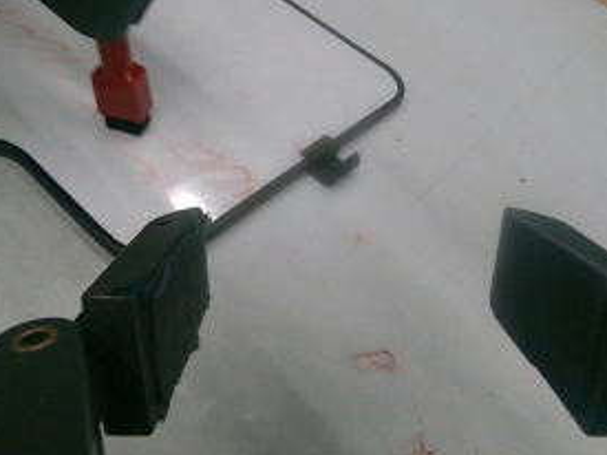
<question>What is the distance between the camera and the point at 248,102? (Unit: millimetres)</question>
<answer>About 205 millimetres.</answer>
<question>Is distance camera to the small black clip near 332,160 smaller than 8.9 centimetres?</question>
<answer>nope</answer>
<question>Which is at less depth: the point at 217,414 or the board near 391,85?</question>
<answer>The point at 217,414 is closer.</answer>
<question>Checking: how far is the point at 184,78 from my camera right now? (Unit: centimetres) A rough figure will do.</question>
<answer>Estimated at 21 centimetres.</answer>
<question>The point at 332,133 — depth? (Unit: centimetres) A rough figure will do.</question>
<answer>I'd estimate 21 centimetres.</answer>
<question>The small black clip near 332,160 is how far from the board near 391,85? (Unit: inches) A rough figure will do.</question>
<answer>3 inches or so.</answer>
